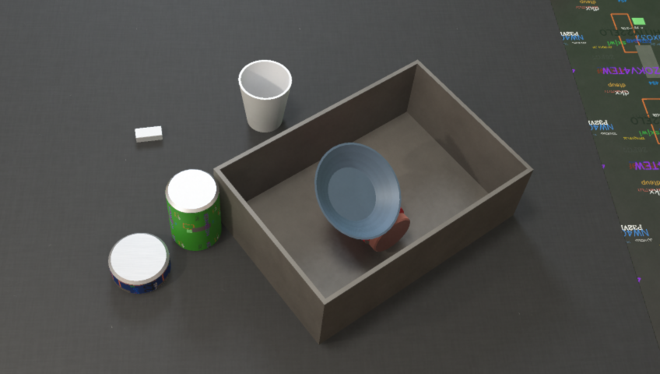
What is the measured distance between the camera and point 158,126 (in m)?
1.37

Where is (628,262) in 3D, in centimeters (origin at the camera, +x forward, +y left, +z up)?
(130.2, -45.4, -11.4)

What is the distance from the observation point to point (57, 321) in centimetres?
118.1

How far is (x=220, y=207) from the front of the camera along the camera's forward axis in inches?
49.67

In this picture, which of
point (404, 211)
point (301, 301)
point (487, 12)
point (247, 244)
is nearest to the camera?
point (301, 301)

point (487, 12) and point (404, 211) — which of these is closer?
point (404, 211)

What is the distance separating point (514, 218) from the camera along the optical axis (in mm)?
1334

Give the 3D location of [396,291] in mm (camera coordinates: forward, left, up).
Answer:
(1239, -96, -152)

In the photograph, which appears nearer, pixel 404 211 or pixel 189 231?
pixel 189 231

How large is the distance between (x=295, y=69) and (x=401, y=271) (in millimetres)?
462

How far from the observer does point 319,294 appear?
3.602 feet

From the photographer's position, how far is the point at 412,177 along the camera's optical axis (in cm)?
136.2

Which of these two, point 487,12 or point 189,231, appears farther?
point 487,12

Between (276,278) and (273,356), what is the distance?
0.353 ft

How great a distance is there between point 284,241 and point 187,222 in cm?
15.8

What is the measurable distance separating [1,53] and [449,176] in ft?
2.57

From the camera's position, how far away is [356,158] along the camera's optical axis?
1.23m

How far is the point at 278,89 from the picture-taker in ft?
4.57

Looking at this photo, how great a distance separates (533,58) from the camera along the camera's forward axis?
1539 mm

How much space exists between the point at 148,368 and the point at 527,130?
2.388ft

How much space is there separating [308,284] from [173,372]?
8.82 inches

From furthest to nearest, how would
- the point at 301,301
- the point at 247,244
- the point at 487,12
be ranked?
1. the point at 487,12
2. the point at 247,244
3. the point at 301,301

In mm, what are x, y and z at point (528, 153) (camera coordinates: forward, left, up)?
(1412, -328, 56)
